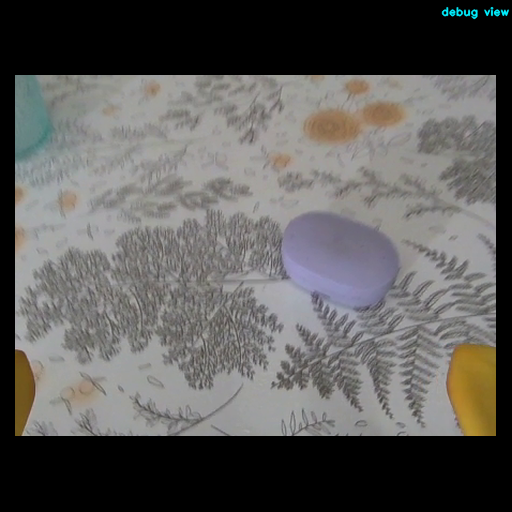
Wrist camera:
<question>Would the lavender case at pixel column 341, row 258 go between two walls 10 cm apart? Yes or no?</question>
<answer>Yes.</answer>
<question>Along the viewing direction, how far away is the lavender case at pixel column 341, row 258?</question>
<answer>20.6 cm.</answer>
